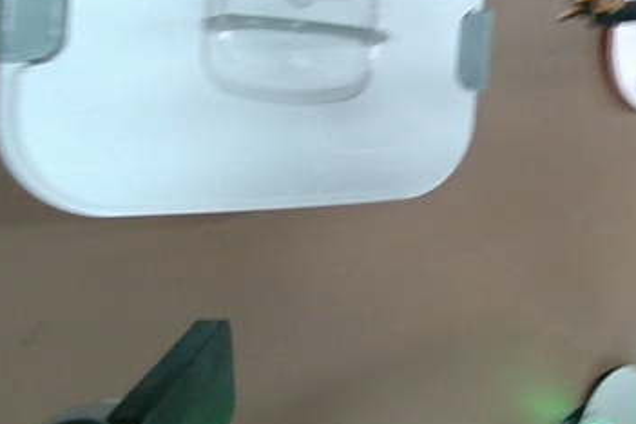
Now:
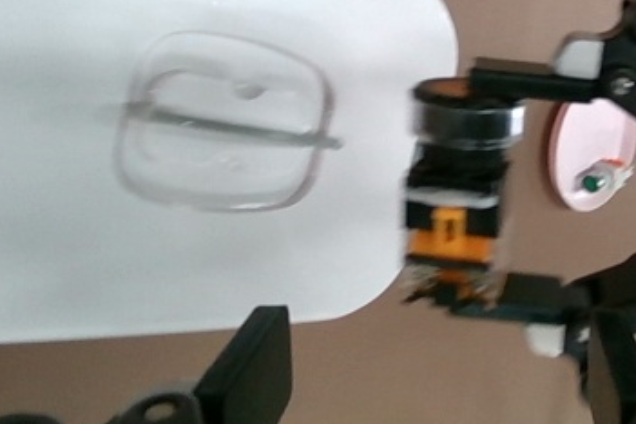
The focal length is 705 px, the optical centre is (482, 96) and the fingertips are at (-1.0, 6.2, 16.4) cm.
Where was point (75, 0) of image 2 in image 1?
out of view
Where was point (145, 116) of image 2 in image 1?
[223, 23]
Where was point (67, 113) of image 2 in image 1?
[161, 28]
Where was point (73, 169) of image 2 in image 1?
[174, 74]
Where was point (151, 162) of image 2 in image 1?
[235, 65]
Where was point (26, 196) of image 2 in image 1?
[142, 97]
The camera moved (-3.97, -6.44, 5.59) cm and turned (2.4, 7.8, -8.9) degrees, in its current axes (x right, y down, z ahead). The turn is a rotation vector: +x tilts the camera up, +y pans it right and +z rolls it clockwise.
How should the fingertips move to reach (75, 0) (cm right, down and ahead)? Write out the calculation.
Same point in image 1: out of view, so can't triangulate
Depth ≈ 32.0 cm
Right of the camera ≈ -18.7 cm
Down from the camera ≈ -4.4 cm
From the fingertips = (right, down, depth) - fingertips = (-18.7, -4.4, 32.0) - (-1.0, 6.2, 16.4) = (-17.7, -10.6, 15.6) cm
Is that point where the fingertips would close? no
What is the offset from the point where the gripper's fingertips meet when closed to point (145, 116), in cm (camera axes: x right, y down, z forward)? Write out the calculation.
Same point in image 1: (223, 23)
Lens distortion: small
With the camera's turn undone = (223, 23) rotated by (-2.4, -7.8, 8.9) degrees = (123, 0)
Parallax in y = 0 - 116 = -116 px
Pixels from centre = 0 - 96 = -96 px
Depth = (focal length · move down - pixels from centre · move ahead) / parallax = (705 · (-6.44) - (-96) · 5.59) / (-116) = (-4540.2 - (-536.64)) / (-116) = -4003.56 / (-116) = 34.5 cm
Right of the camera = (x - centre x) · depth / focal length = (145 - 482) · 34.5 / 705 = -16.5 cm
Down from the camera = (y - centre y) · depth / focal length = (116 - 96) · 34.5 / 705 = 1.0 cm
From the fingertips = (right, down, depth) - fingertips = (-16.5, 1.0, 34.5) - (-1.0, 6.2, 16.4) = (-15.5, -5.2, 18.1) cm
Is that point where the fingertips would close? no
